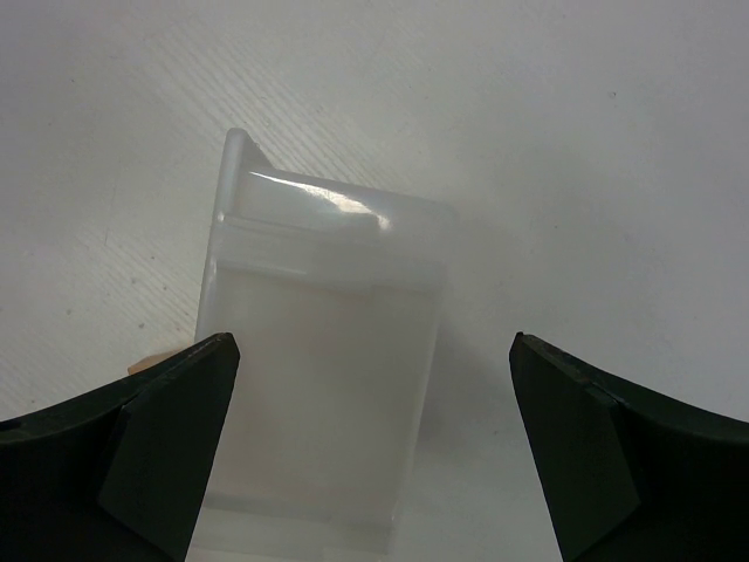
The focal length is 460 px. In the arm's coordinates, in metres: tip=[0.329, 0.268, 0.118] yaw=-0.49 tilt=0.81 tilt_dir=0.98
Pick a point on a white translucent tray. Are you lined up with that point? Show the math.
White translucent tray: at (323, 280)
Where the gripper would land if it went straight down: (354, 305)
Gap right in the picture ≈ -0.017 m
Gap up in the picture ≈ 0.015 m
Picture right, in the arm's axes = (cos(yaw), sin(yaw)) = (cos(-0.49), sin(-0.49)) = (0.882, -0.471)
Picture up, in the arm's axes = (-sin(yaw), cos(yaw)) = (0.471, 0.882)
Move = gap right × picture right + gap up × picture up = -0.017 × (0.882, -0.471) + 0.015 × (0.471, 0.882) = (-0.008, 0.021) m
Goal = tip + move = (0.329, 0.268) + (-0.008, 0.021) = (0.321, 0.289) m
Length of the move = √((-0.008)² + 0.021²) = 0.022 m
Lined up (within 0.02 m)? 0.022 ≥ 0.02, so no
